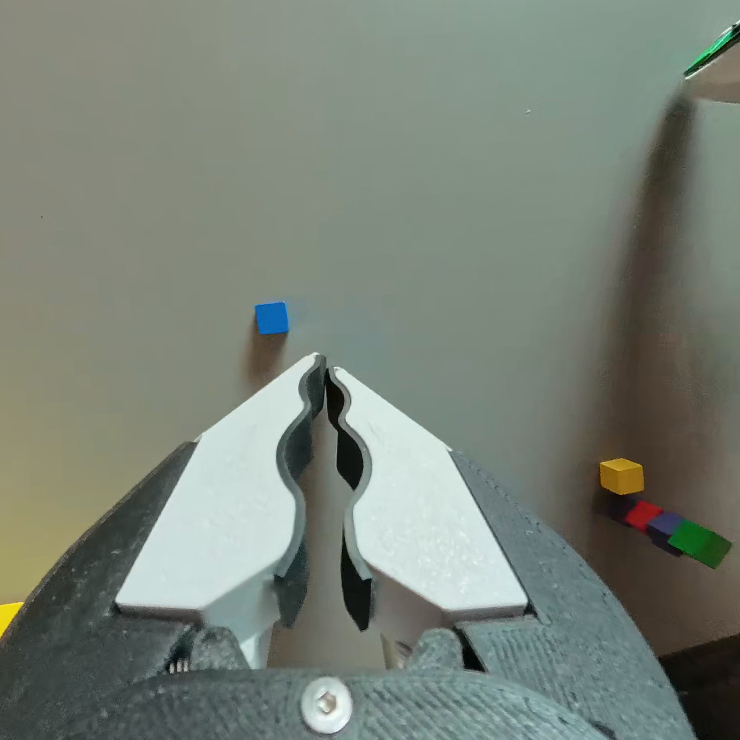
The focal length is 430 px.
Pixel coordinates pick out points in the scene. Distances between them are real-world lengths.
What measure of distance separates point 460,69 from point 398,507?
15.3 cm

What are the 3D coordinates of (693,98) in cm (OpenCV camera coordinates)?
(11.5, -9.6, 17.8)

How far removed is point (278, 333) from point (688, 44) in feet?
0.584

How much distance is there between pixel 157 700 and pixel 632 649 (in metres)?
0.063

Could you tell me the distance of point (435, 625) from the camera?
0.205 feet

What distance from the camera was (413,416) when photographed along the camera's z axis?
0.166 meters

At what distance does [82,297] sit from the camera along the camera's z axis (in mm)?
142

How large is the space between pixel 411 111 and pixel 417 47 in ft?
0.064

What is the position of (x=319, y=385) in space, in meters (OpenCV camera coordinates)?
(-0.016, 0.006, 0.129)

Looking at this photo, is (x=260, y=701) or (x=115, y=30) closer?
(x=260, y=701)

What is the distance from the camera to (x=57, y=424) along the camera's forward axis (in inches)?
5.56

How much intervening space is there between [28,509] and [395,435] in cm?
13.9

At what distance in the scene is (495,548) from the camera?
73mm

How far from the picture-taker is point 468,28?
0.531 feet

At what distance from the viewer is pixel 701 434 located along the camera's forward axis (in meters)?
0.188

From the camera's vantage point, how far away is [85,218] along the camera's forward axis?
0.141 metres

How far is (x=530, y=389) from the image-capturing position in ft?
0.570

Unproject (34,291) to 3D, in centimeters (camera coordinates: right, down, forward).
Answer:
(-11.3, -2.5, 13.8)

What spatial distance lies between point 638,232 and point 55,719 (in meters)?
0.212
